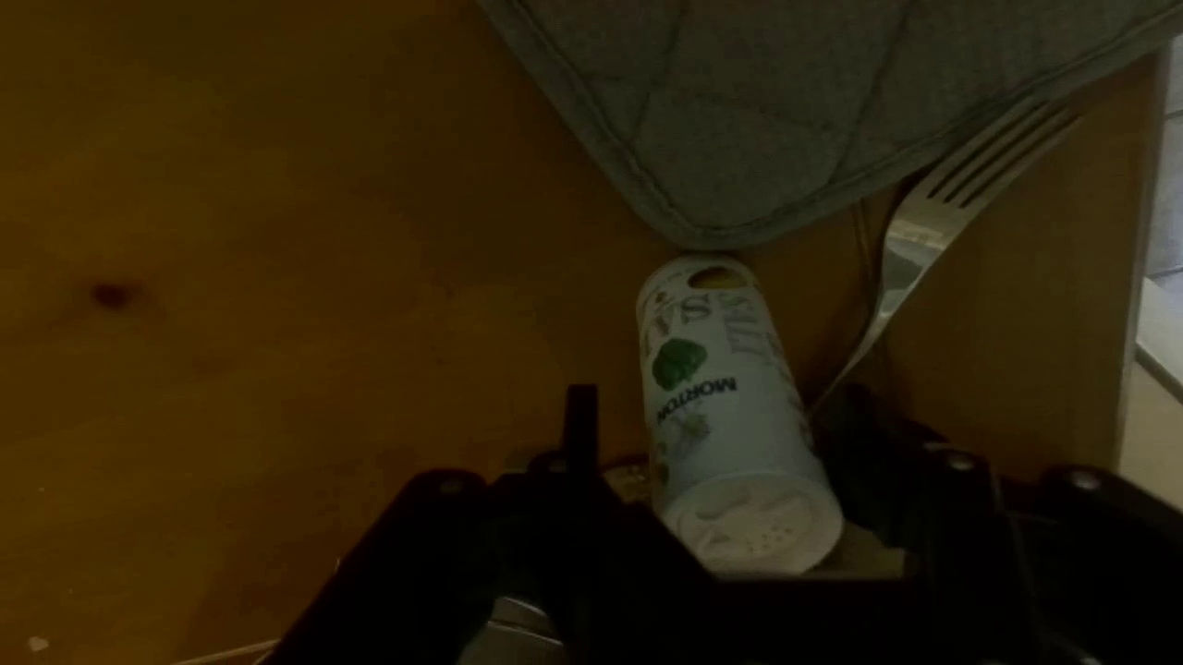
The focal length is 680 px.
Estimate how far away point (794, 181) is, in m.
0.20
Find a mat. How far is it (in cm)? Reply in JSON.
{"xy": [776, 119], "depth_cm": 18.5}
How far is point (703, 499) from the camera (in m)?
0.14
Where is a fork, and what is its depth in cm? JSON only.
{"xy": [910, 247], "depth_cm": 21.2}
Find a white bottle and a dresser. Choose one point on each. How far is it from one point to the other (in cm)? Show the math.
White bottle: at (725, 417), depth: about 15.4 cm
Dresser: at (305, 276), depth: about 21.6 cm
Gap in the image plane: about 12.7 cm
Depth gap = 21.6 - 15.4 = 6.2 cm
Straight-line distance = sqrt(gap in the image plane^2 + depth gap^2) = sqrt(12.7^2 + 6.2^2) = 14.1 cm
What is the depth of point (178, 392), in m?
0.24
